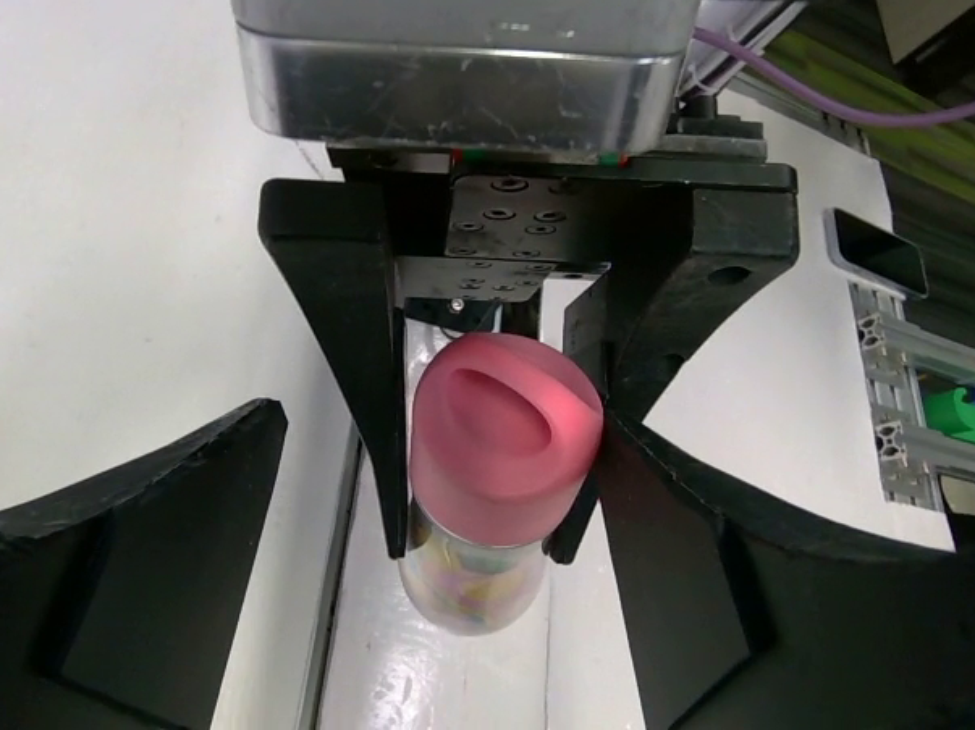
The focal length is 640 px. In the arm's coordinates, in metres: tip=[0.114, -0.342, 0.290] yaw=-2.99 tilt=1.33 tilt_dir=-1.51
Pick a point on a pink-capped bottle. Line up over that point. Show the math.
Pink-capped bottle: pixel (508, 414)
Spot straight below the gripper: (433, 419)
Offset right in the image ≈ 0.009 m
Offset up in the image ≈ -0.004 m
Image right, in the arm's axes = (cos(yaw), sin(yaw)) = (cos(-2.99), sin(-2.99)) = (-0.989, -0.151)
Image up, in the arm's axes = (-sin(yaw), cos(yaw)) = (0.151, -0.989)
Move = offset right × image right + offset up × image up = 0.009 × (-0.989, -0.151) + (-0.004) × (0.151, -0.989) = (-0.010, 0.003) m
Goal = tip + move = (0.114, -0.342) + (-0.010, 0.003) = (0.104, -0.339) m
Length of the move = √((-0.010)² + 0.003²) = 0.010 m
Lined up to begin with (within 0.02 m)? 0.010 < 0.02, so yes
